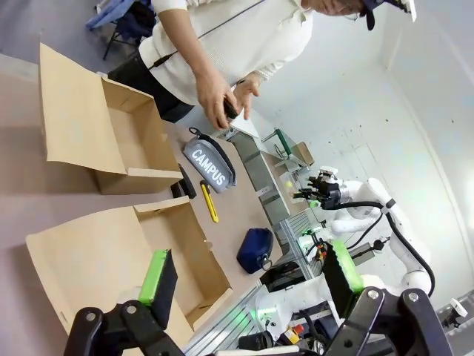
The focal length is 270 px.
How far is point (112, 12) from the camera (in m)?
1.794
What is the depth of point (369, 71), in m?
3.188
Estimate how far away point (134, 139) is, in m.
0.658
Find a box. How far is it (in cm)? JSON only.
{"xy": [104, 126], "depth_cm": 45.3}
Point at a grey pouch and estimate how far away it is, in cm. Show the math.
Position in the image: (203, 151)
Edge pixels: (192, 138), (232, 186)
Span in pixels = √((232 − 192)² + (186 − 138)²) = 62 px
Physical span ≈ 21.8 cm
Depth = focal length × physical span ÷ span in pixels = 270 × 21.8 ÷ 62 = 94.9 cm
